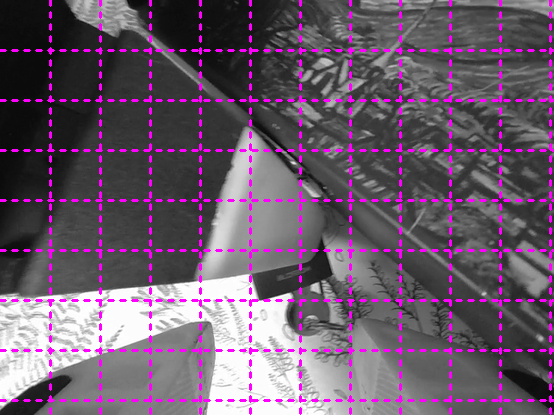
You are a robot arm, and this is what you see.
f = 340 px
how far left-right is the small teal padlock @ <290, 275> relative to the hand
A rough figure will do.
right: 2 mm
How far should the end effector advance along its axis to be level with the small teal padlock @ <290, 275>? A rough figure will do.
12 mm
